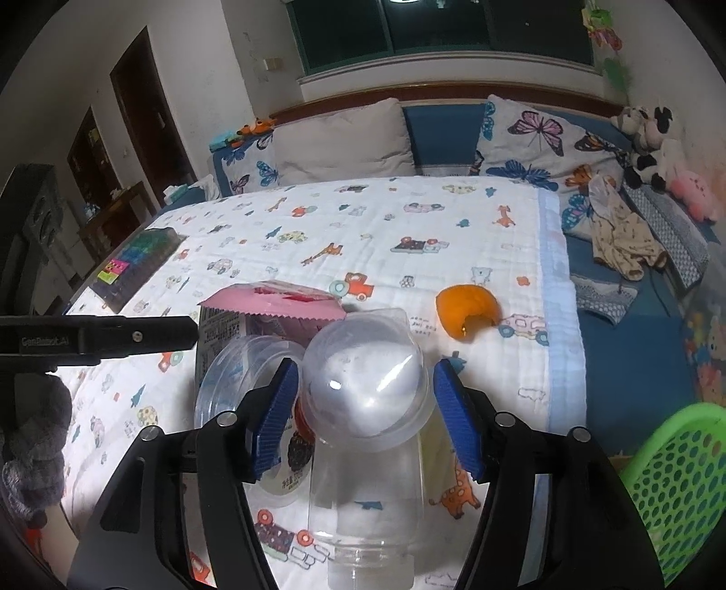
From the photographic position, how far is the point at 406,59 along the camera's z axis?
4.197ft

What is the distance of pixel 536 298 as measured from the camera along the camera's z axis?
0.672 ft

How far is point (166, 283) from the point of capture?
14.54 inches

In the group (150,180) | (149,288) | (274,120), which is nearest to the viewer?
(149,288)

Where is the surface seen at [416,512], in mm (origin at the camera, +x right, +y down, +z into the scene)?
(28, 121, 117)

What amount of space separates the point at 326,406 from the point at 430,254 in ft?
0.675

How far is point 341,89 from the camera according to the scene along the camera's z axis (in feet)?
5.059

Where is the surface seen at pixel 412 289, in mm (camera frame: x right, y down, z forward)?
(42, -3, 244)

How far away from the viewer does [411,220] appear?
13.06 inches

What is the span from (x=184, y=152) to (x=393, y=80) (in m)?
1.597

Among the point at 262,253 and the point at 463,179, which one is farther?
the point at 463,179

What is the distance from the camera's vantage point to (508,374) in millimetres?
166

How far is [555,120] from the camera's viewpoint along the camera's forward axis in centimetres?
67.9

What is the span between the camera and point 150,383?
0.723ft

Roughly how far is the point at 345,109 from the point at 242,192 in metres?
0.697

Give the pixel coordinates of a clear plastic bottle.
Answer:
[368, 436]

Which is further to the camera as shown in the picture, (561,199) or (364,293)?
(561,199)

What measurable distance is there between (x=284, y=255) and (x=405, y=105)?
1.008m
